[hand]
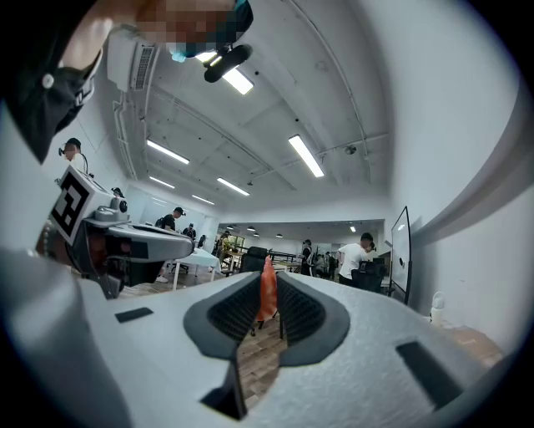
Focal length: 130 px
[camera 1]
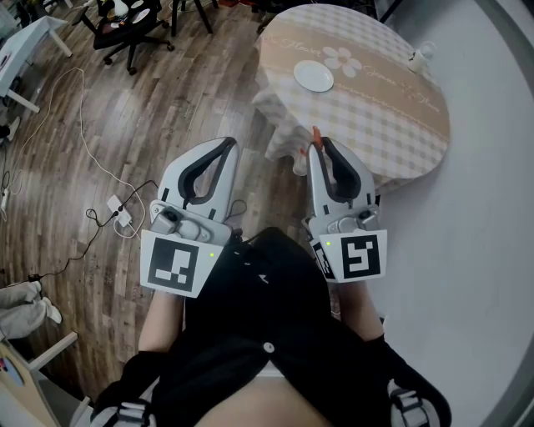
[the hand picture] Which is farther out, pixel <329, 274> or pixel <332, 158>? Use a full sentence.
Measured from the camera, the farther of pixel <329, 274> and pixel <332, 158> is pixel <329, 274>.
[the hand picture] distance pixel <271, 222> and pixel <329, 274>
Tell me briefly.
Straight-line distance, pixel <271, 222> to pixel <329, 274>: 11.4 ft.
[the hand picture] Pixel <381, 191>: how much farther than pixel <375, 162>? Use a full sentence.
Subtracting the depth of pixel <375, 162> from that of pixel <381, 191> gives 1.4 ft.
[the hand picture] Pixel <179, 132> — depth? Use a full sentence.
Seen from the camera, pixel <179, 132> lies at a depth of 9.2 ft.
